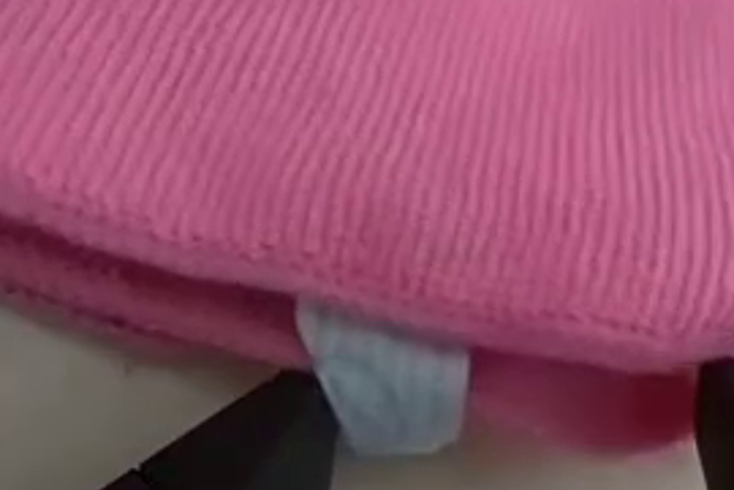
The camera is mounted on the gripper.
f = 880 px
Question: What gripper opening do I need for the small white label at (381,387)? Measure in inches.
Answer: Maybe 0.8in.

